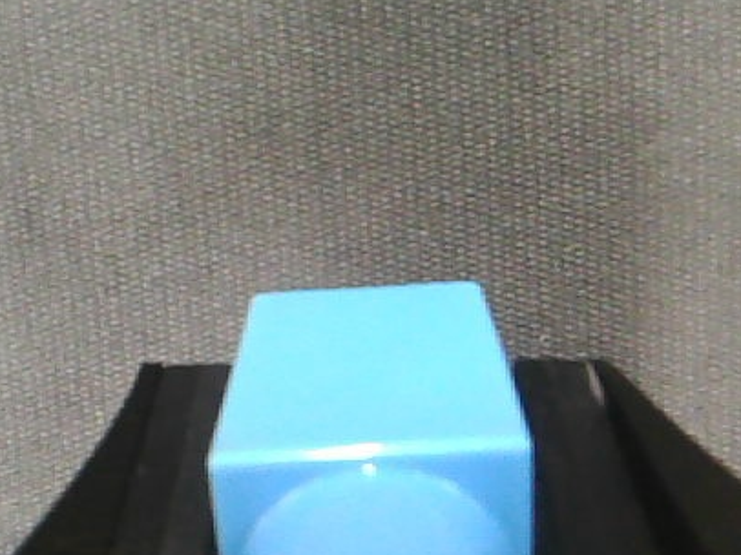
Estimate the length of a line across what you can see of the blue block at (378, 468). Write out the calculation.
Physical size ≈ 2.9 cm
Opposite edges: (208, 468), (530, 468)
Size in the image = 530 − 208 = 322 px
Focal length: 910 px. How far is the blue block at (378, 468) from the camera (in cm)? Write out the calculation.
Distance = focal length × physical size / size in the image = 910 × 2.9 / 322 = 8.2 cm
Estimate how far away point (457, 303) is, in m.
0.108
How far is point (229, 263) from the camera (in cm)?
18.6
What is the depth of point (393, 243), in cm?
18.5
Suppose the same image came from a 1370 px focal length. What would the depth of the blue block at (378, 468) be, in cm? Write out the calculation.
Distance = focal length × physical size / size in the image = 1370 × 2.9 / 322 = 12.3 cm
